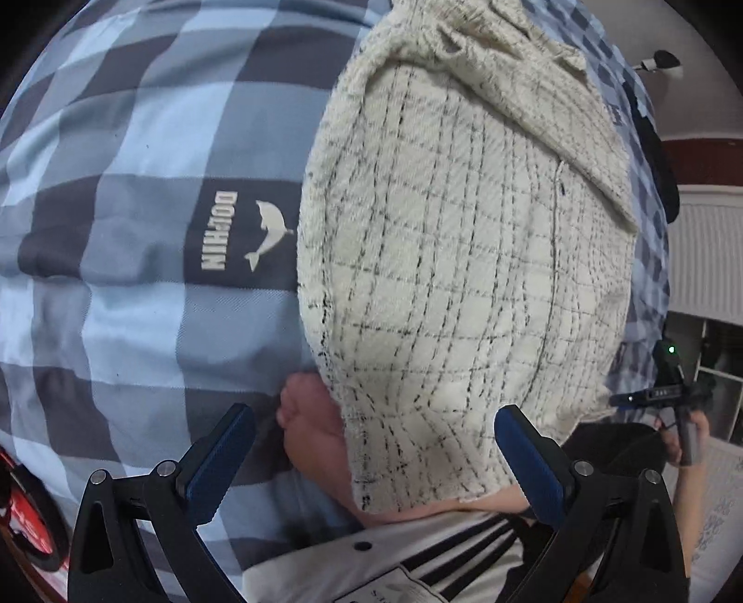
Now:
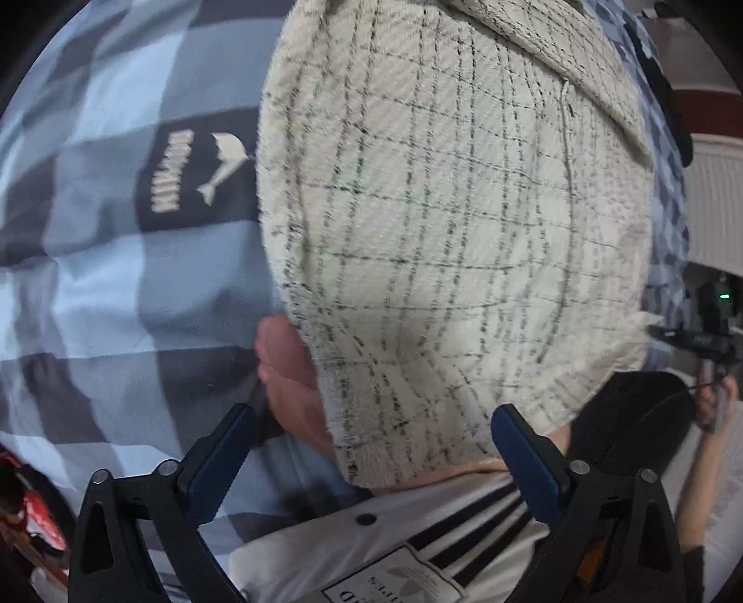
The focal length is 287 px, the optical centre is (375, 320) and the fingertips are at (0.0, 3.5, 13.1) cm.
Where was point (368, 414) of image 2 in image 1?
[380, 457]
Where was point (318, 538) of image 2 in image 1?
[322, 560]
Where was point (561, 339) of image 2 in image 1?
[536, 396]
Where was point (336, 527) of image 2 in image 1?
[337, 551]
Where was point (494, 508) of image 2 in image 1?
[474, 539]
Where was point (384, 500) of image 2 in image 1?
[377, 531]
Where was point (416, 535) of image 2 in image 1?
[407, 558]
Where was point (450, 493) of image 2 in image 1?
[435, 526]
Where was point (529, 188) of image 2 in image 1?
[518, 266]
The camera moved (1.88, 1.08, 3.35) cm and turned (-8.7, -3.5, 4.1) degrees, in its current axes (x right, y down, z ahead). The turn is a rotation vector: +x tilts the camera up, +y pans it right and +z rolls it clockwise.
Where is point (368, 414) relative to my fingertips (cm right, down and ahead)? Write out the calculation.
Same point in image 1: (380, 457)
Lens distortion: small
Corrected for the turn = (380, 457) rotated by (8.7, 3.5, -4.1) degrees = (405, 406)
Parallax in x = 405 - 368 = 37 px
Pixels from centre = 405 - 375 = 30 px
Depth = (focal length × move right - pixels from centre × move ahead) / parallax = (287 × 1.88 - 30 × 3.35) / 37 = (539.56 - 100.5) / 37 = 439.06 / 37 = 11.9 cm
Right of the camera ≈ -0.3 cm
Down from the camera ≈ 4.1 cm
From the fingertips = (right, down, depth) - fingertips = (-0.3, 4.1, 11.9) - (0.0, 3.5, 13.1) = (-0.3, 0.6, -1.2) cm
Between the fingers? yes
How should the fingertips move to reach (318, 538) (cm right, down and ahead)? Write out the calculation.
Same point in image 1: (322, 560)
Lens distortion: too large to triangulate
Depth by eye ≈ 13.6 cm
Right of the camera ≈ -3.5 cm
Down from the camera ≈ 13.4 cm
From the fingertips = (right, down, depth) - fingertips = (-3.5, 13.4, 13.6) - (0.0, 3.5, 13.1) = (-3.5, 9.9, 0.5) cm
Between the fingers? no
